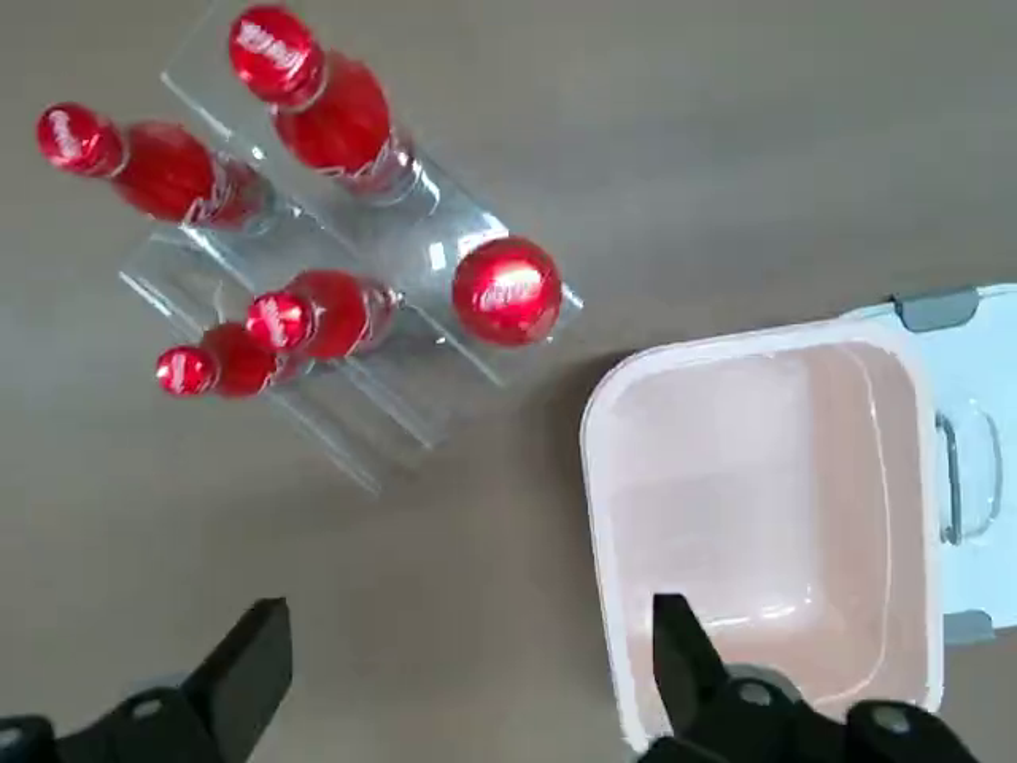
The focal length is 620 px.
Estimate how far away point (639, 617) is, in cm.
58.4
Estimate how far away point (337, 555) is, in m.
0.576
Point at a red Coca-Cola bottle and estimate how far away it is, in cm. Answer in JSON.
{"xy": [156, 166], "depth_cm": 30.6}
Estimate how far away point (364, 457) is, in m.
0.561
